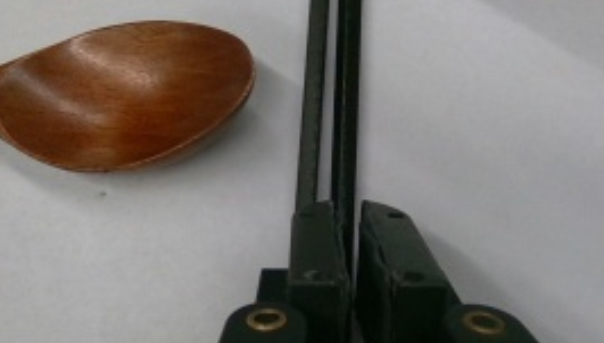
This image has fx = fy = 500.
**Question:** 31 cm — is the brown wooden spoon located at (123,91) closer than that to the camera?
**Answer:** Yes

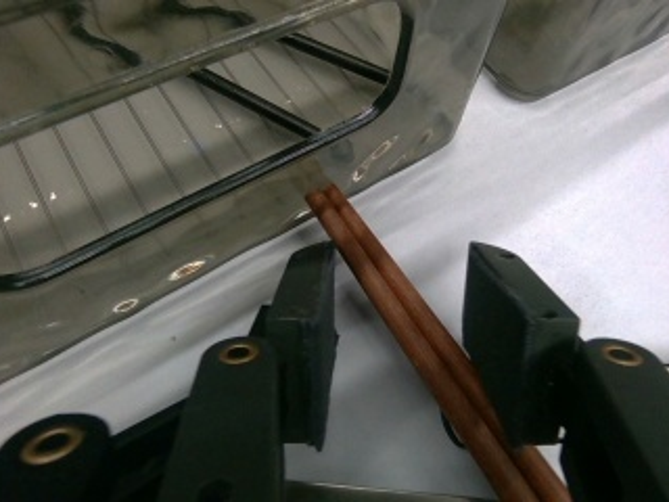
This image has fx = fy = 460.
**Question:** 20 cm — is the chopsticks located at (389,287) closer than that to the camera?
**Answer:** Yes

